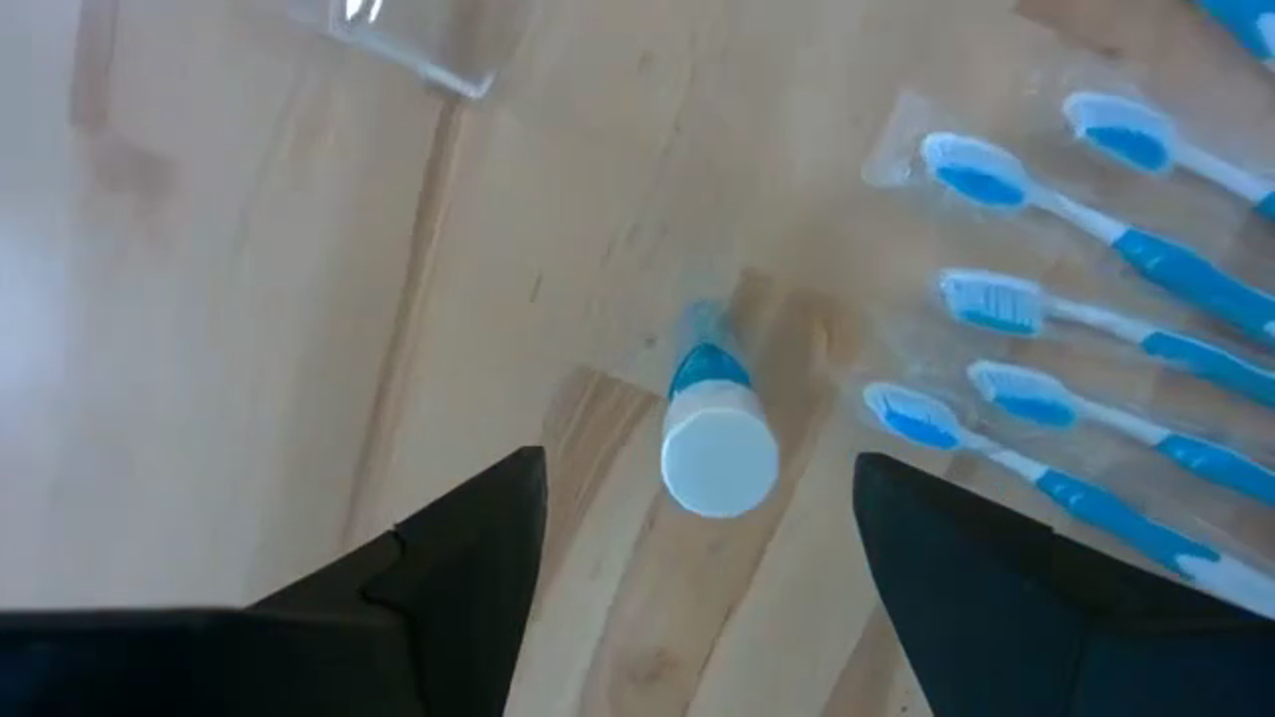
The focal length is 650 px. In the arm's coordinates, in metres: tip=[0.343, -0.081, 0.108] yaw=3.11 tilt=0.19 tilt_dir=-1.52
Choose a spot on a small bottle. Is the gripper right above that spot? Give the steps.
Small bottle: at (720, 451)
Spot straight below the gripper: (695, 439)
Gap right in the picture ~ 0.005 m
Gap up in the picture ~ -0.002 m
Picture right, in the arm's axes = (cos(yaw), sin(yaw)) = (cos(3.11), sin(3.11)) = (-1.000, 0.032)
Picture up, in the arm's axes = (-sin(yaw), cos(yaw)) = (-0.032, -1.000)
Move = gap right * picture right + gap up * picture up = 0.005 * (-1.000, 0.032) + (-0.002) * (-0.032, -1.000) = (-0.005, 0.002) m
Goal = tip + move = (0.343, -0.081) + (-0.005, 0.002) = (0.338, -0.079) m
Distance to move = sqrt((-0.005)**2 + 0.002**2) = 0.005 m
Lined up (within 0.02 m)? 0.005 < 0.02, so yes
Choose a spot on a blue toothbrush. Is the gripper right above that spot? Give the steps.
Blue toothbrush: at (913, 415)
Spot straight below the gripper: (695, 439)
Gap right in the picture ~ 0.089 m
Gap up in the picture ~ -0.021 m (as if seen from straight overhead; perspective puts the point's pixel above the landing spot)
Picture right, in the arm's axes = (cos(yaw), sin(yaw)) = (cos(3.11), sin(3.11)) = (-1.000, 0.032)
Picture up, in the arm's axes = (-sin(yaw), cos(yaw)) = (-0.032, -1.000)
Move = gap right * picture right + gap up * picture up = 0.089 * (-1.000, 0.032) + (-0.021) * (-0.032, -1.000) = (-0.088, 0.024) m
Goal = tip + move = (0.343, -0.081) + (-0.088, 0.024) = (0.255, -0.057) m
Distance to move = sqrt((-0.088)**2 + 0.024**2) = 0.091 m
Lined up (within 0.02 m)? 0.091 >= 0.02, so no
